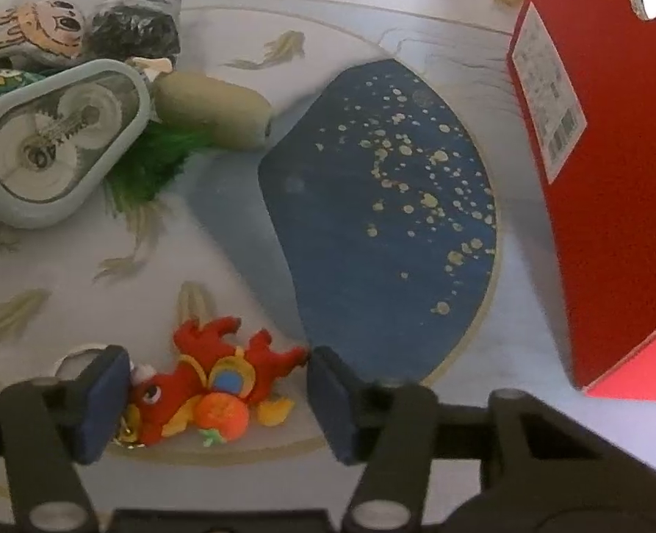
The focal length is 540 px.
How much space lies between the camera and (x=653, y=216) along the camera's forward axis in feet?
0.505

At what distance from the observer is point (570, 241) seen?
0.211 m

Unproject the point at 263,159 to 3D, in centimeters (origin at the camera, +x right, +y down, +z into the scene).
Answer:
(-2.6, -4.4, 22.5)

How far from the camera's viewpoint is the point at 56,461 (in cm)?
6.4

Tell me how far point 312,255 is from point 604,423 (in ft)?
0.422

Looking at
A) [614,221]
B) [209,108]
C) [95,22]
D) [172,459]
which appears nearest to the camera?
[172,459]

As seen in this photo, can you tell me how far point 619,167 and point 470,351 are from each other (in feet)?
0.281

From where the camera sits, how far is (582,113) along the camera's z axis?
0.206m

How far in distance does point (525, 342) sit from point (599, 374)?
0.107 ft

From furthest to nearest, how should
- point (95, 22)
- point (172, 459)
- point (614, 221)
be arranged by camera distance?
point (95, 22), point (614, 221), point (172, 459)

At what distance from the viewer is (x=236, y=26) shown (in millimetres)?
280

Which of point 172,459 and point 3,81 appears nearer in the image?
point 172,459

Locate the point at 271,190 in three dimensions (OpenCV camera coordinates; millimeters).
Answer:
(-22, -30, 215)

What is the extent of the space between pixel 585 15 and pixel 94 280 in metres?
0.227

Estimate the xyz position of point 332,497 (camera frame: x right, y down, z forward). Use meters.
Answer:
(0.004, 0.068, 0.154)

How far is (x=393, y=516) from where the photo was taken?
2.41 inches

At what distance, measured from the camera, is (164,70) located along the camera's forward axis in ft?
0.707

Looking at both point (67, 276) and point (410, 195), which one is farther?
point (410, 195)

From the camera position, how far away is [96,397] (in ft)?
0.318

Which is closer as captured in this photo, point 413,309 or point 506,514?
point 506,514

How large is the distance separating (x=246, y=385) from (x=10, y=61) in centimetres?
20.9

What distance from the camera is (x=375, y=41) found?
0.947 ft

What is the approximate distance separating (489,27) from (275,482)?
0.983 feet
